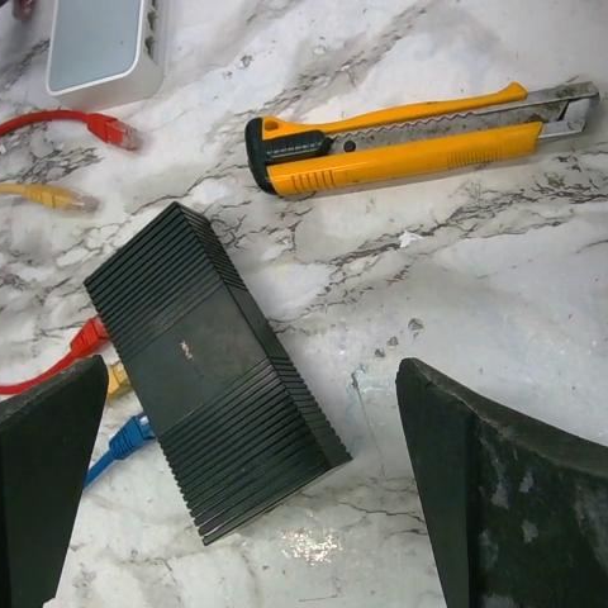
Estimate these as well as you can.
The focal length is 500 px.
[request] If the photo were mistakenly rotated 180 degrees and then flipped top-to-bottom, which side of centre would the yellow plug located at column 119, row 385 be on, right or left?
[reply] right
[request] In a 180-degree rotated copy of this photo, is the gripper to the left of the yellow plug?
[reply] yes
